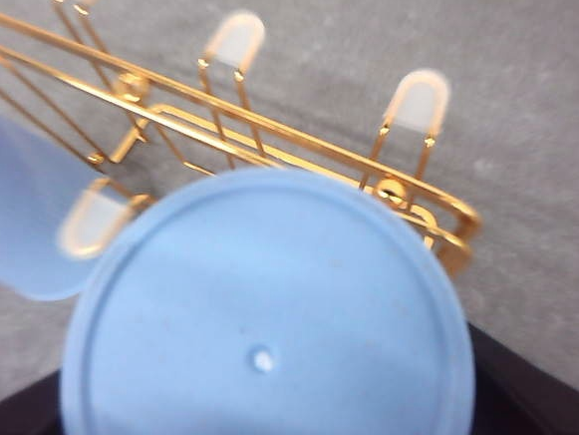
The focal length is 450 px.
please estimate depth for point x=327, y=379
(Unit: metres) 0.07 m
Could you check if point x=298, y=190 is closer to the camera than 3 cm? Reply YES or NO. NO
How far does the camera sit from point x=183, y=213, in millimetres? 71 mm
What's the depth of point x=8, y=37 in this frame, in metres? 0.39 m
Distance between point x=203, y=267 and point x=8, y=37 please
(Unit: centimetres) 42 cm
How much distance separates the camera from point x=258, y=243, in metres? 0.07 m
